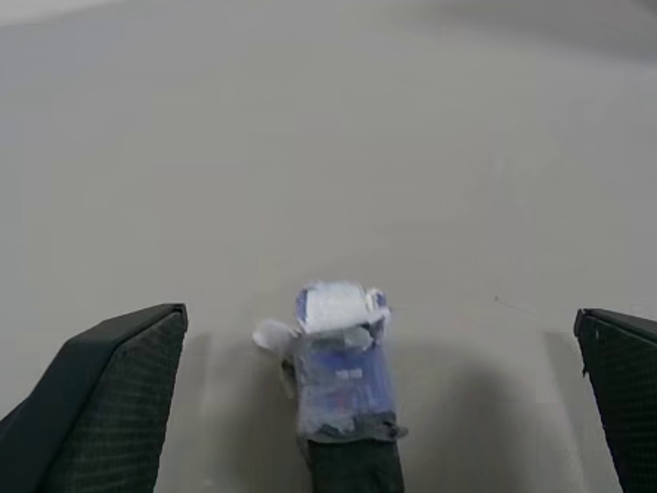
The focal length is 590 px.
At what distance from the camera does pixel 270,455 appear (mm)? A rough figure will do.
101

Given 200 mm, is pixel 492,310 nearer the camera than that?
Yes.

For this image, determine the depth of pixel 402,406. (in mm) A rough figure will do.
106

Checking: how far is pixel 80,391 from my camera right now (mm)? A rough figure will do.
65

